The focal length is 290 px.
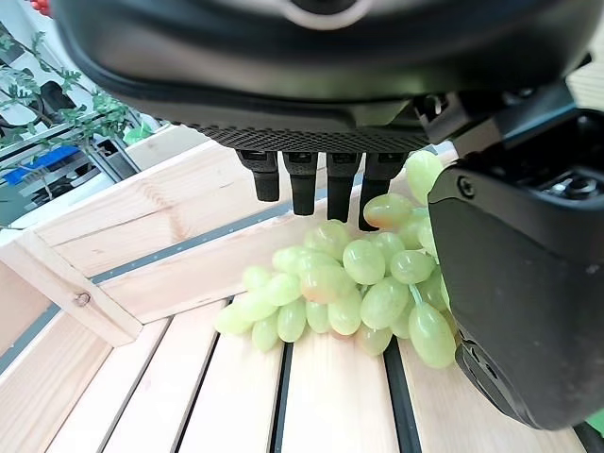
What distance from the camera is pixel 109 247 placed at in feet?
0.828

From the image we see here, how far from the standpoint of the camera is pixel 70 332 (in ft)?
0.859

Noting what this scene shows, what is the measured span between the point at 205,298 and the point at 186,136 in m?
0.430

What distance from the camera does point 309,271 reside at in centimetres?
16.2

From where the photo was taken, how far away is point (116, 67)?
0.047 m

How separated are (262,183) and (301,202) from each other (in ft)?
0.080

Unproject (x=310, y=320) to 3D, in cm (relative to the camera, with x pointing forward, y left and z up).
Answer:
(19.0, 0.4, -5.5)

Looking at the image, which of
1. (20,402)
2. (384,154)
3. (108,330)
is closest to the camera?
(384,154)

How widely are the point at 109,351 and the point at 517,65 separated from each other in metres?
0.364

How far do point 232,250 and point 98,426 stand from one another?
0.165 metres

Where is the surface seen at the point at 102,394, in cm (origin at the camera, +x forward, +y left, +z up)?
(24.3, 18.2, -13.4)

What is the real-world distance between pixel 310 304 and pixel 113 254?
189 millimetres

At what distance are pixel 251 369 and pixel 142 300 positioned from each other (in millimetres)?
155

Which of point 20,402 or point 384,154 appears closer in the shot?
point 384,154

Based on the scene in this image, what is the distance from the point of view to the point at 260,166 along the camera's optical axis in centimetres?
13.8

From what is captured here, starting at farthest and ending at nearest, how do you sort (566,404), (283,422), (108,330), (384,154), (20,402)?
(108,330) → (20,402) → (283,422) → (384,154) → (566,404)

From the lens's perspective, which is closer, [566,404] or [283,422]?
[566,404]

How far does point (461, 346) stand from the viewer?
3.87 inches

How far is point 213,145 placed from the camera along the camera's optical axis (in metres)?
0.203

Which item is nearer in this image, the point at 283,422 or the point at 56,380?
the point at 283,422

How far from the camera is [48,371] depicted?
23.7 centimetres

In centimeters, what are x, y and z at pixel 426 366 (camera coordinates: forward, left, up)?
(15.3, -5.7, -6.9)

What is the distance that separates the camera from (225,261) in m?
0.254
